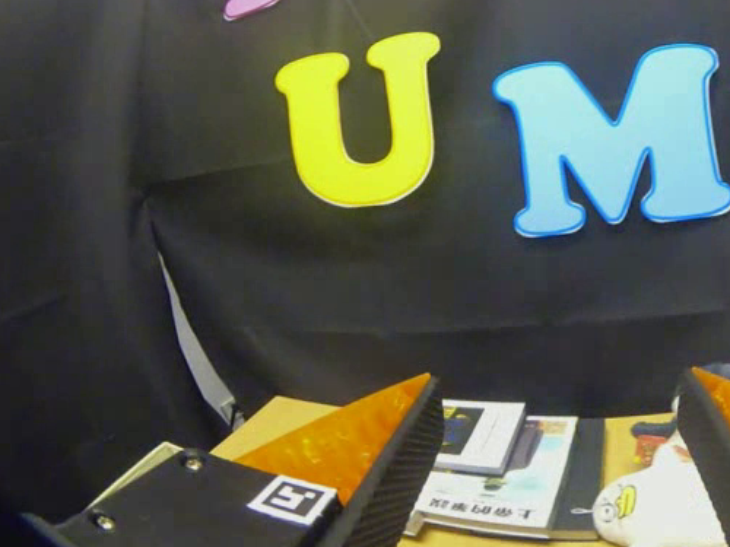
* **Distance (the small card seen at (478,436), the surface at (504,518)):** 0.157m.
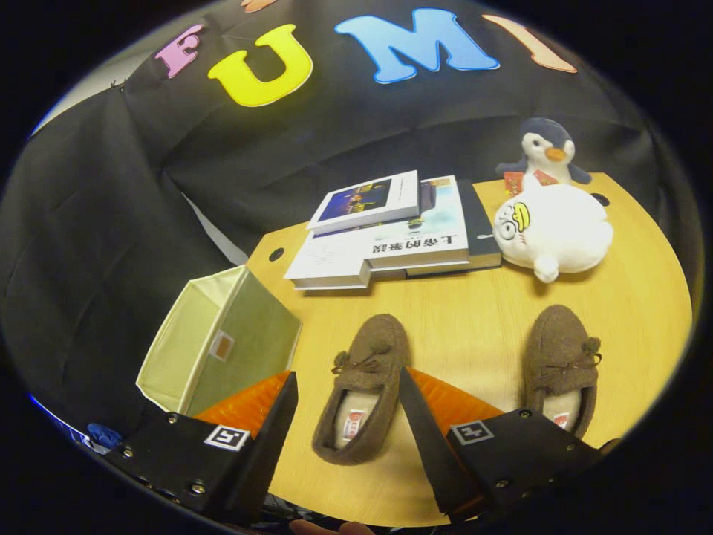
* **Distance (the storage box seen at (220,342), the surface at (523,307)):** 0.415m.
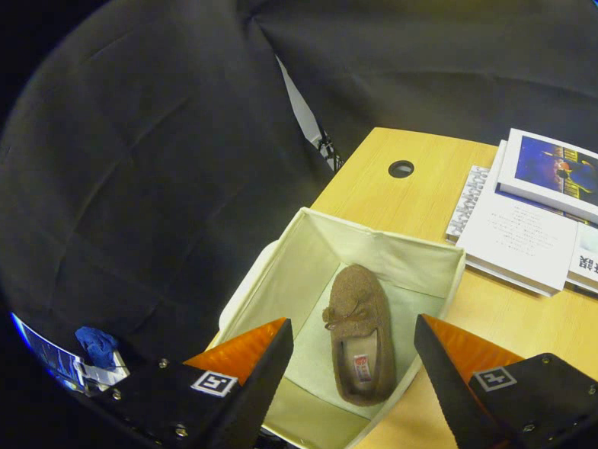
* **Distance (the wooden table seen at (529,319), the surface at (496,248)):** 0.145m.
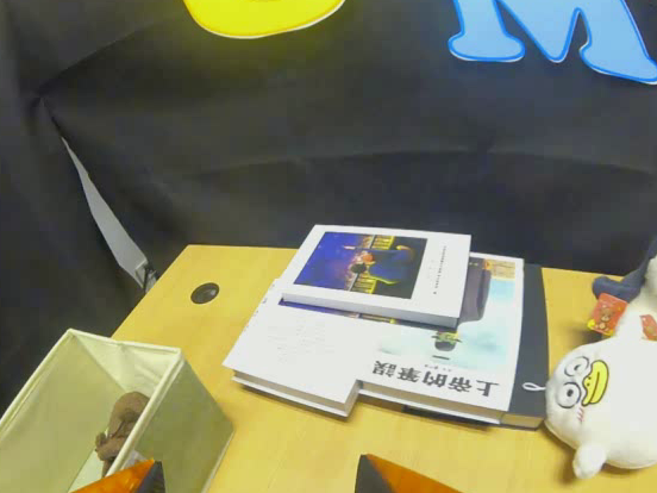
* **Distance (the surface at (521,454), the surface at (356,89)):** 0.619m.
